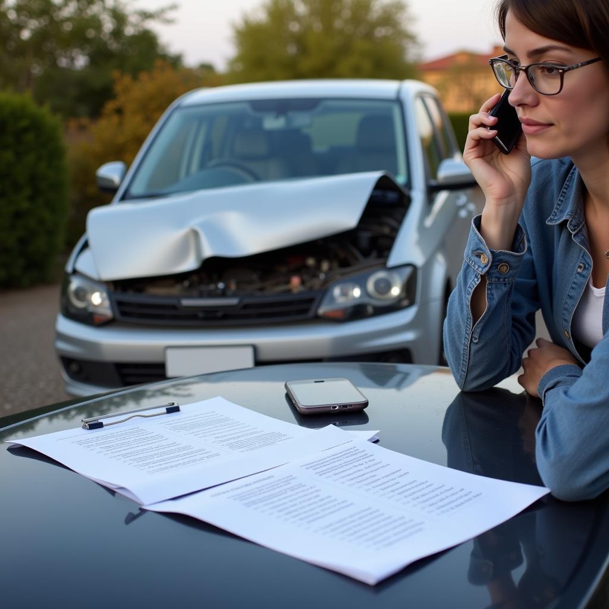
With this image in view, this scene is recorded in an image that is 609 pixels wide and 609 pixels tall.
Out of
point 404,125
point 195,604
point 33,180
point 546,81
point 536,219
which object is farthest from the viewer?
point 33,180

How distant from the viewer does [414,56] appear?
39875mm

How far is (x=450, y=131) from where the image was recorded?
20.2 ft

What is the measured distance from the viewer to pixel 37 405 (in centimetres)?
466

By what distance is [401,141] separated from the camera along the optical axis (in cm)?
432

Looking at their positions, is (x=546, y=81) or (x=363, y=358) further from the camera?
(x=363, y=358)

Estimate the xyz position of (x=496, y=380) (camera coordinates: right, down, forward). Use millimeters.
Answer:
(389, 155, 1677)

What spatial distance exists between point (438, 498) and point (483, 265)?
72 centimetres

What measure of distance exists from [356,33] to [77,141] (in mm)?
29197

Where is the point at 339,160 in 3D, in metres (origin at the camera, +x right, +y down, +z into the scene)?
(0.18, -0.75, 4.31)

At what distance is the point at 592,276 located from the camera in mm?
1790

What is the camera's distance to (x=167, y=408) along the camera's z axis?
5.00ft

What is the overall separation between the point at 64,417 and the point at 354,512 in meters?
0.70

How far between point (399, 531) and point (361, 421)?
0.48 metres

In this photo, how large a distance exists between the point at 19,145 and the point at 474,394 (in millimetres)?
7959

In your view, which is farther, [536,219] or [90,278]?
[90,278]

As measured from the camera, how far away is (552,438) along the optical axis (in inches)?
48.8

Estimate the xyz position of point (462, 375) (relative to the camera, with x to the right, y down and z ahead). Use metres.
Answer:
(0.32, 0.14, 1.65)

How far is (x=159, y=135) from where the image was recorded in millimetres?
4699

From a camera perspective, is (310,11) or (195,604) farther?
(310,11)

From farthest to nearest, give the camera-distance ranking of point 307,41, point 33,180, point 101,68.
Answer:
point 307,41
point 101,68
point 33,180

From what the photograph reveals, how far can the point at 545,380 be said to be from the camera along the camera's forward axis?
1553 millimetres

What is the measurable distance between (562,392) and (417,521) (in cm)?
43
